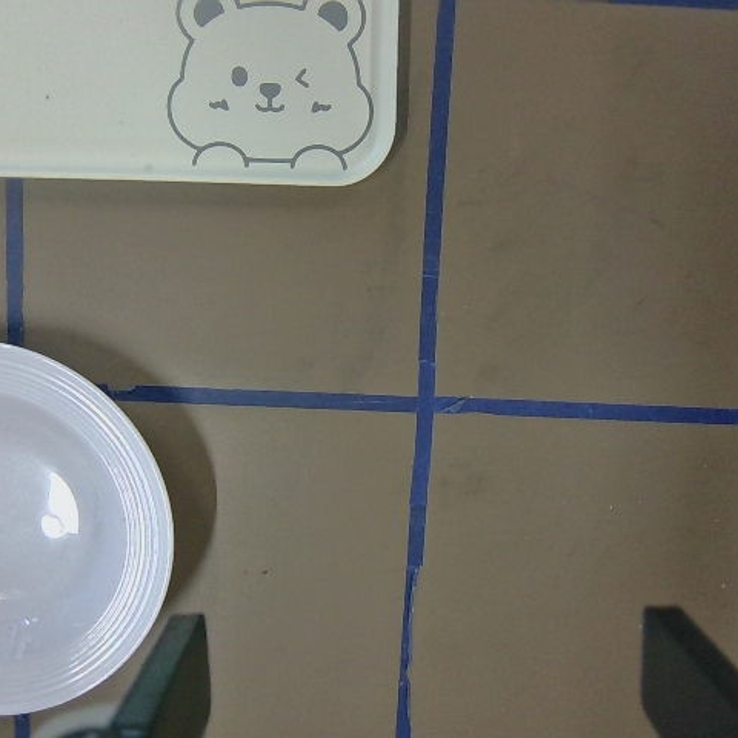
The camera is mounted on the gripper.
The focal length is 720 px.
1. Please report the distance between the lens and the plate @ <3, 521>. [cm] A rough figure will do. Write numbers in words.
forty-three centimetres
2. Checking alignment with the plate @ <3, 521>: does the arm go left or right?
left
